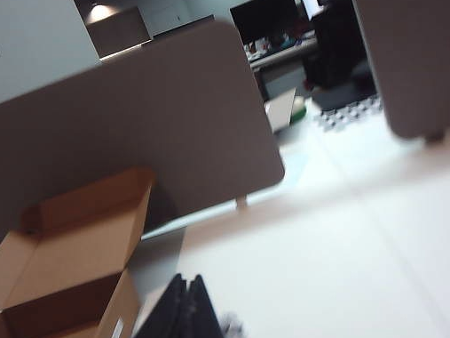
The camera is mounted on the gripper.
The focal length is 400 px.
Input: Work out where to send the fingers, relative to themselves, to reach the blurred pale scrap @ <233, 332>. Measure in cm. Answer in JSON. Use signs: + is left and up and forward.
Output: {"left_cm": -1.1, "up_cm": -34.1, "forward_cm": 20.8}
